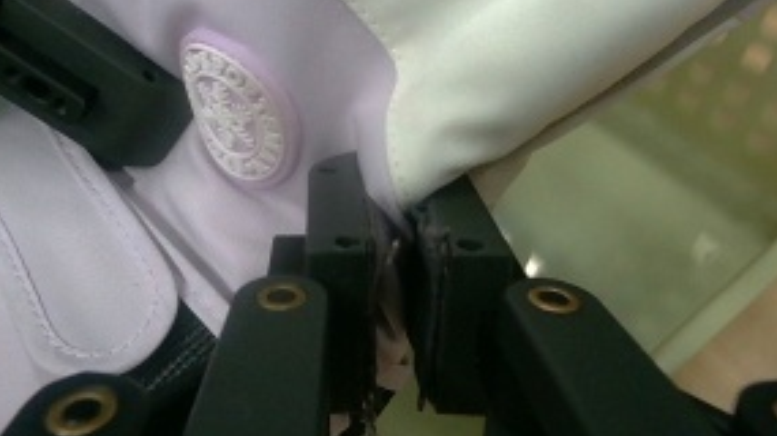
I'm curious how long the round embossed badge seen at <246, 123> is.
About 2.6 cm

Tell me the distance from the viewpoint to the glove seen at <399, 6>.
About 9.0 cm

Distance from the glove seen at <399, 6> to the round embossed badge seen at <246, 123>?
About 3.3 cm

